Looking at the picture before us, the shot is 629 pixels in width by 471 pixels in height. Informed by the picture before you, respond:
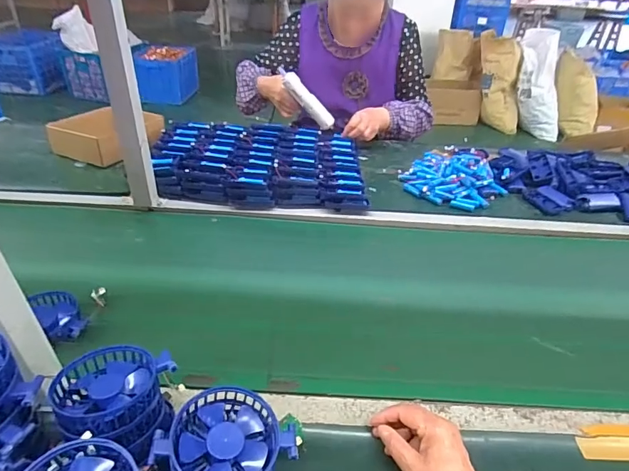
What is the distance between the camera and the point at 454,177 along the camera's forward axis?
934 millimetres

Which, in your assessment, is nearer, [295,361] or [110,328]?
[110,328]

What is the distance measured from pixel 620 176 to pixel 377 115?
572 mm

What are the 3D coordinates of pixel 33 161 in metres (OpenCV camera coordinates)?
(-0.641, -0.170, 0.970)

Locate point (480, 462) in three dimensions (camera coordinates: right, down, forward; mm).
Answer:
(185, 253, 464)

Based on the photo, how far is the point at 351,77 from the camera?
45.10 inches

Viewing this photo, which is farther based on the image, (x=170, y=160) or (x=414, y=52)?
(x=414, y=52)

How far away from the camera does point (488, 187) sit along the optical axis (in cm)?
91.8

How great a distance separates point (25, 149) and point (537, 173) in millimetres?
1196

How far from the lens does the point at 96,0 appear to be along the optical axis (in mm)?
625

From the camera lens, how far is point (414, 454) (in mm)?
422

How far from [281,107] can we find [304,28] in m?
0.227

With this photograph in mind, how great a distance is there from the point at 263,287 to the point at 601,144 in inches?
51.77

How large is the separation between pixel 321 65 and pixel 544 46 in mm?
1896

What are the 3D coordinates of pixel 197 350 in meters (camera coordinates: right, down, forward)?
(-0.193, 0.191, 0.699)

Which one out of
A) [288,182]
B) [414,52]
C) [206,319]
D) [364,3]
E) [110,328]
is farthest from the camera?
[414,52]

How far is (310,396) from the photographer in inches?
20.69

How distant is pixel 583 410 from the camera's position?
508 mm

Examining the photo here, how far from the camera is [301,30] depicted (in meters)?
1.134

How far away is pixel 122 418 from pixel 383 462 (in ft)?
0.907

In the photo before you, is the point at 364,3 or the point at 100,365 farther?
the point at 364,3

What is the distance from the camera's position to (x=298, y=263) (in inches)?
30.83

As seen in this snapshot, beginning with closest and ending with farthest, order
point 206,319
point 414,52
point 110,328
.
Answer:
point 110,328 → point 206,319 → point 414,52
